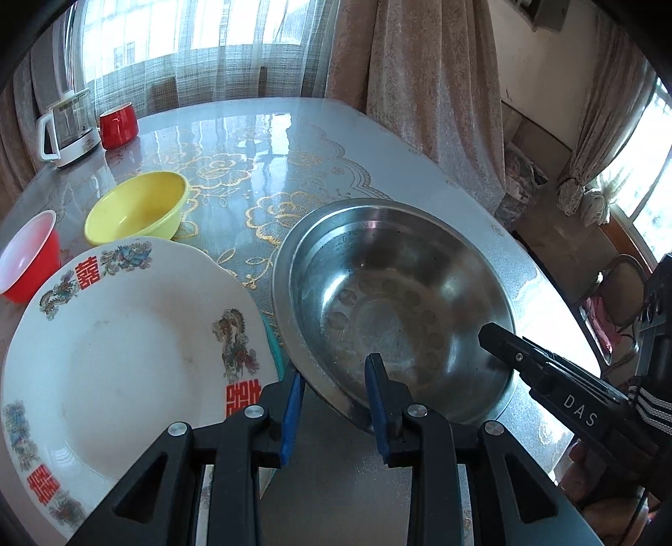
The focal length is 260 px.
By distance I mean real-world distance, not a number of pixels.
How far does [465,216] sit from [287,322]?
33.5 cm

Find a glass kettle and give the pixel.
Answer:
(69, 125)

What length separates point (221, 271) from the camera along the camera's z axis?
144 mm

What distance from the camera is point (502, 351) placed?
135 mm

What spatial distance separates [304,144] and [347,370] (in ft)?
1.242

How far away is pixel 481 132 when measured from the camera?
0.905 metres

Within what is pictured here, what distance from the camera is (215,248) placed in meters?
0.215

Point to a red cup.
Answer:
(118, 125)

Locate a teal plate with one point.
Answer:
[270, 339]

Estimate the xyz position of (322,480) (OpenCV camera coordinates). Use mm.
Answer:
(-7, 111, 124)

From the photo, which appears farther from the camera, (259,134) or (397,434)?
(259,134)

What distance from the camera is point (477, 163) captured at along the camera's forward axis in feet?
3.299

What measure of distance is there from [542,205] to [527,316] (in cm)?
193.2

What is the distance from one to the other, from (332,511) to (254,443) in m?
0.098

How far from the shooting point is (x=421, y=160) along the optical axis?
43.6cm

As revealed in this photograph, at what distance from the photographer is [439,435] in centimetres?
6.4

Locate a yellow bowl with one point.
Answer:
[137, 207]

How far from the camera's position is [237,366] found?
0.121 m

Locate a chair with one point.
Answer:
[618,293]

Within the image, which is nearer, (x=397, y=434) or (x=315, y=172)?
(x=397, y=434)

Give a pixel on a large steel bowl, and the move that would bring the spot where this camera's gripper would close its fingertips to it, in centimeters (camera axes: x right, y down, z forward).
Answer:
[400, 293], offset (5.3, -3.5, 7.1)

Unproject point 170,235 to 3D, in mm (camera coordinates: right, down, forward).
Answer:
(-151, -54, 199)

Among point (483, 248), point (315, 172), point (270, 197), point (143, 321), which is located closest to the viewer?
point (143, 321)
